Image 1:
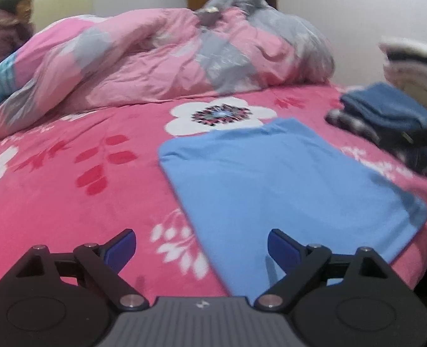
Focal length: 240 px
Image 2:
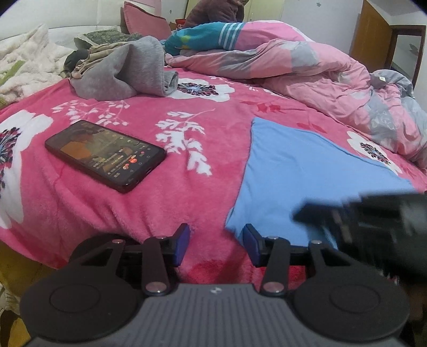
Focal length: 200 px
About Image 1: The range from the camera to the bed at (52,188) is 28 cm.
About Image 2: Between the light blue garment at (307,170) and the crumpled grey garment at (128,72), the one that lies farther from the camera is the crumpled grey garment.
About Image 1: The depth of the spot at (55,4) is 131 cm.
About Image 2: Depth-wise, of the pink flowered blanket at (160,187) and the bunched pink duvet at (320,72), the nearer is the pink flowered blanket.
